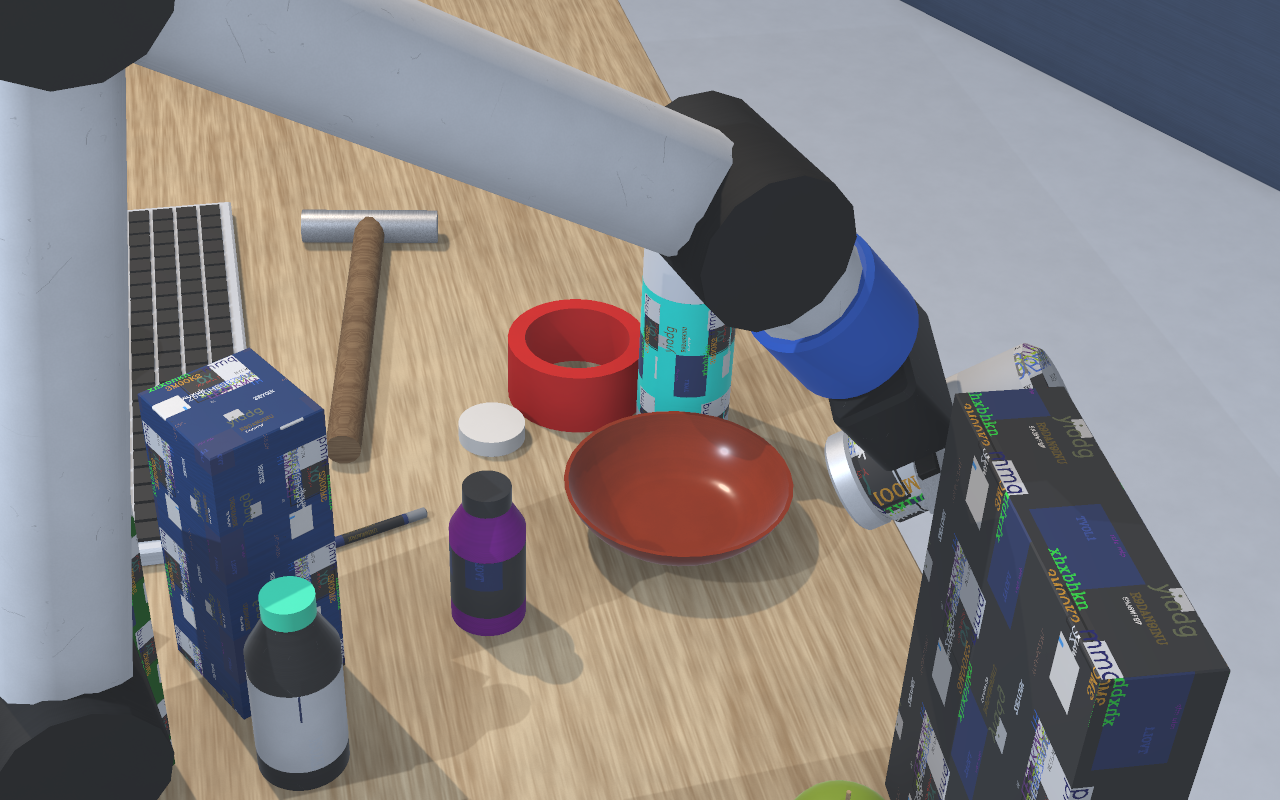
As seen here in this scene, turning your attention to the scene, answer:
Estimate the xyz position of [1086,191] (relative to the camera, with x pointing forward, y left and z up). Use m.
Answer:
(3.050, -0.759, 0.355)

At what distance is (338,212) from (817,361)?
0.698m

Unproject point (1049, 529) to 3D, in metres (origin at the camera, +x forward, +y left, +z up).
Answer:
(0.786, -0.180, -0.057)

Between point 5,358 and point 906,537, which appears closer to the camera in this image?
point 5,358

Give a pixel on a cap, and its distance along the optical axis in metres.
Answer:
(491, 429), 1.266 metres

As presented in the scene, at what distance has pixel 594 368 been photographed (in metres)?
1.270

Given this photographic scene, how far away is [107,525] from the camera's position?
74.4 cm

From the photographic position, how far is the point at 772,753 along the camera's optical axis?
1.050 metres

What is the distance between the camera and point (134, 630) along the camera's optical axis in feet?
3.107

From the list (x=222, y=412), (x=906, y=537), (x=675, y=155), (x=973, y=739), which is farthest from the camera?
(x=906, y=537)

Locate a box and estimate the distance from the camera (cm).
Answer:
(1047,625), 76.6 cm

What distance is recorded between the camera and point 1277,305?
278.6 cm

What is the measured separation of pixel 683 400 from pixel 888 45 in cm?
237.2

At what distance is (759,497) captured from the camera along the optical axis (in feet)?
3.984

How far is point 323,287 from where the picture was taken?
1.426 meters

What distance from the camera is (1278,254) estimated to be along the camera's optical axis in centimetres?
290.9

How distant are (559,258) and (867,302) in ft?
2.121

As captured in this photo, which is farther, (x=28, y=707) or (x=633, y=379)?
(x=633, y=379)

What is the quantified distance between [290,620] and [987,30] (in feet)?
9.205
